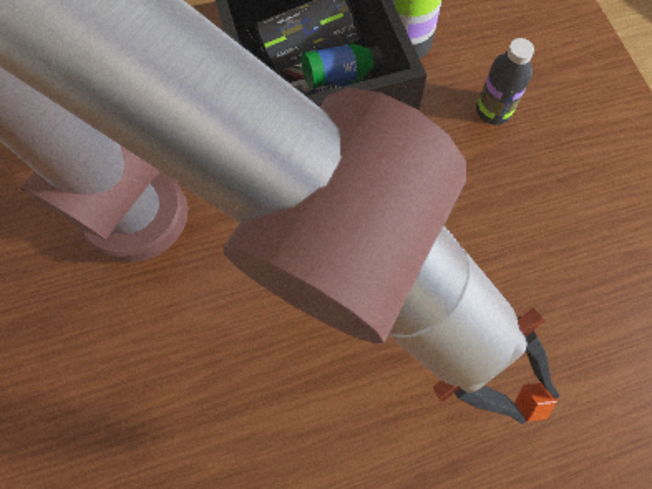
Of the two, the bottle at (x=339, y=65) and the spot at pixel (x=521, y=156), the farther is the spot at pixel (x=521, y=156).
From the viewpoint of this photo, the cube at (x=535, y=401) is 42.5 cm away.
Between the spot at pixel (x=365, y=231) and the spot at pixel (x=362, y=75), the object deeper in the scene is the spot at pixel (x=362, y=75).
